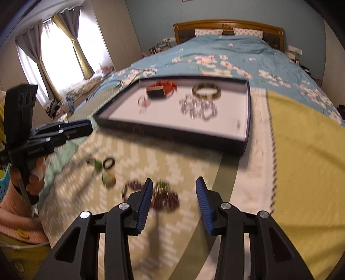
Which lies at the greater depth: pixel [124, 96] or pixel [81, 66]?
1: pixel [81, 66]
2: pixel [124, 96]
1

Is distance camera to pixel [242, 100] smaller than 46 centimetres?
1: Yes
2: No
1

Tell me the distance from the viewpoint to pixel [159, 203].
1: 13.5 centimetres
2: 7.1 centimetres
1

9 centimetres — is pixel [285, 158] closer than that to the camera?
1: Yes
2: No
2

